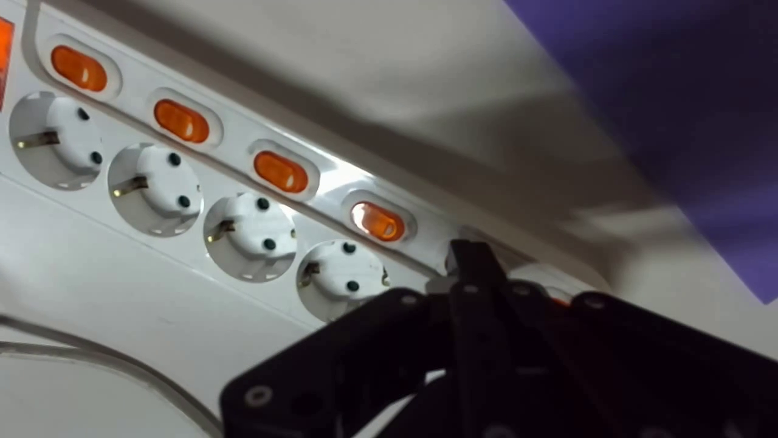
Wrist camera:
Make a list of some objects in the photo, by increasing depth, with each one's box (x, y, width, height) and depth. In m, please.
purple sheet: [506, 0, 272, 304]; 0.180 m
white power strip: [0, 0, 467, 411]; 0.189 m
grey cable: [0, 314, 222, 124]; 0.259 m

